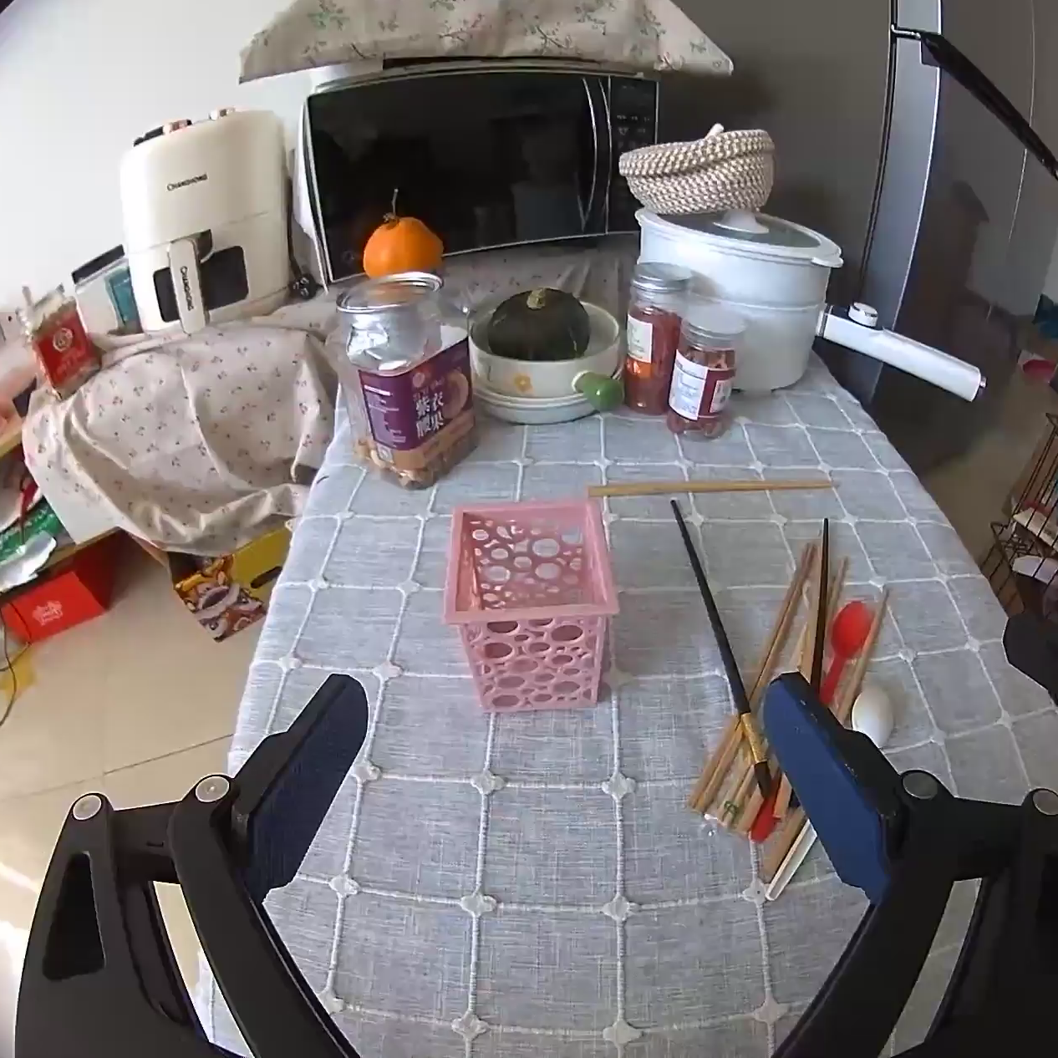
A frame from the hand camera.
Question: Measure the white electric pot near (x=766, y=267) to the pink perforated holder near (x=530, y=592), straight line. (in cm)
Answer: Roughly 38.2 centimetres in a straight line.

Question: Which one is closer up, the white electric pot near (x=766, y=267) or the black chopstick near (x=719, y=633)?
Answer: Should be the black chopstick.

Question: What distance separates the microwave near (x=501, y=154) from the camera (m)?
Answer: I'd estimate 0.495 metres.

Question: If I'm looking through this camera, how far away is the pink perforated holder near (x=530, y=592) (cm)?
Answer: That's 31.2 centimetres.

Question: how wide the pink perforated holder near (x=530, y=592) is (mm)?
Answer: I'd put it at 78 millimetres.

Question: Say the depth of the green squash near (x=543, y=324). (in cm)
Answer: I'd estimate 45.1 centimetres.

